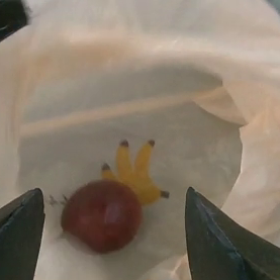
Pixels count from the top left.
How wide should I open the fingers to get around the dark red round fruit at (100, 215), in cm? No need to be exact. Use a full sentence.
Answer:
A gripper closing on the dark red round fruit at (100, 215) needs an opening of about 6 centimetres.
What's the camera depth reading for the dark red round fruit at (100, 215), in cm? No need to be exact. Use a full sentence.
Answer:
The distance from the camera to the dark red round fruit at (100, 215) is 32 centimetres.
